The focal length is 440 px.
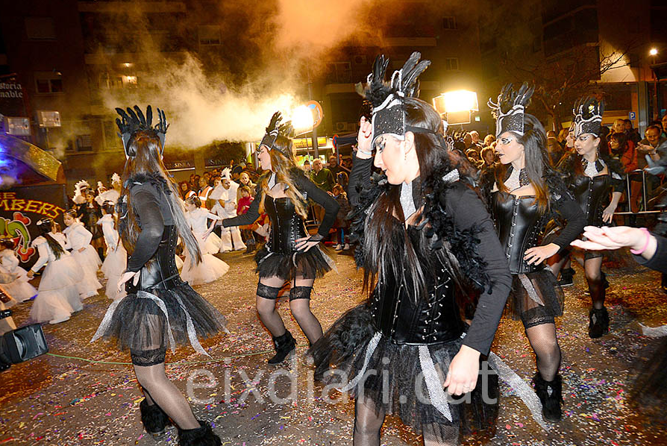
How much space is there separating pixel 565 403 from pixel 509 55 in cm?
3290

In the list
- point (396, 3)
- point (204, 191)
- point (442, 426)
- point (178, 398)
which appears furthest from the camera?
point (396, 3)

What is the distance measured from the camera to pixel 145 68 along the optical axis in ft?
99.2

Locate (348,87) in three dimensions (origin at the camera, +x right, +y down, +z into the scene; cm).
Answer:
(114, -1060, 3466)

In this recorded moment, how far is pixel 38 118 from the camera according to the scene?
84.8 ft

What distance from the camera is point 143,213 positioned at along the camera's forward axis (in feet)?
9.66

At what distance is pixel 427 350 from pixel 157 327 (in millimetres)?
1853

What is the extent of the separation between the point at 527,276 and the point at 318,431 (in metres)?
1.89

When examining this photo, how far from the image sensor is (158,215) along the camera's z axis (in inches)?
117

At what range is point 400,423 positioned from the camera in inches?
129

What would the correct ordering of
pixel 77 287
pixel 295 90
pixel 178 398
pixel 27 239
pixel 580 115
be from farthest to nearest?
pixel 295 90 → pixel 27 239 → pixel 77 287 → pixel 580 115 → pixel 178 398

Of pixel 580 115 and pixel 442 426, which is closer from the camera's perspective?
pixel 442 426

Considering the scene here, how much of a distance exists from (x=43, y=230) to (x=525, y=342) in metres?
7.45

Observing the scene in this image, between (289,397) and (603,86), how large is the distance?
29002 mm

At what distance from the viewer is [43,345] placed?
2.23 meters

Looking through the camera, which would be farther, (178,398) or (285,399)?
(285,399)

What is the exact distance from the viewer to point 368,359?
2.12 metres

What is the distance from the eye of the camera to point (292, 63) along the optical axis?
21.3m

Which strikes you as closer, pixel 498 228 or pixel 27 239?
pixel 498 228

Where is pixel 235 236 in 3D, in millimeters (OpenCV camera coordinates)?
(-2845, 401, 12844)

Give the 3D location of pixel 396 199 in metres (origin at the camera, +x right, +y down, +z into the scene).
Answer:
(0.31, -0.11, 2.14)

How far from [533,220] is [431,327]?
1.62 meters

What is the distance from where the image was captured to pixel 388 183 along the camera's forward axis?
2291 millimetres
